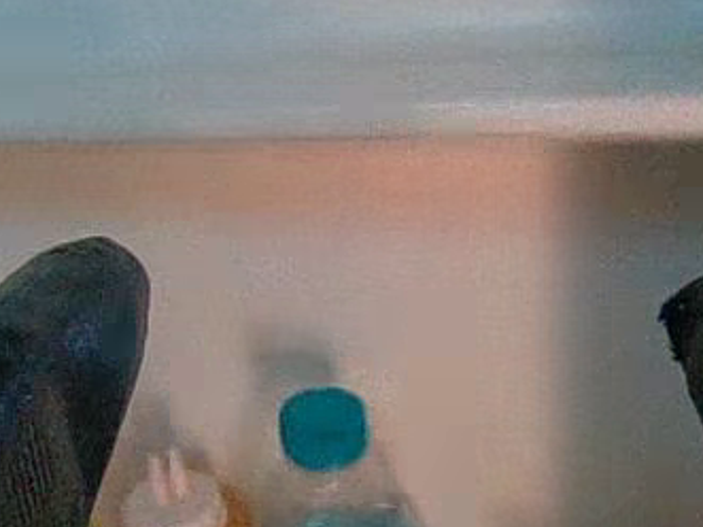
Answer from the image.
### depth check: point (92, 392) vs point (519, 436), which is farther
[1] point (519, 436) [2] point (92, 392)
1

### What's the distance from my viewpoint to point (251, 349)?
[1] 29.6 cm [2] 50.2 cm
1

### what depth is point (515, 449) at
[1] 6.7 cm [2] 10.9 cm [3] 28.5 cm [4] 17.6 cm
3

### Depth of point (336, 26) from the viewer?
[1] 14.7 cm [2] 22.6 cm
2

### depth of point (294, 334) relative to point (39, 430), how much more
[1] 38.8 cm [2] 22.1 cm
2

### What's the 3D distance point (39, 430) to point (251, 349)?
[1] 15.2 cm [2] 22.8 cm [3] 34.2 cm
2

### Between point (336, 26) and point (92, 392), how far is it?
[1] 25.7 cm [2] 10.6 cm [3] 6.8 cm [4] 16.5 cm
4

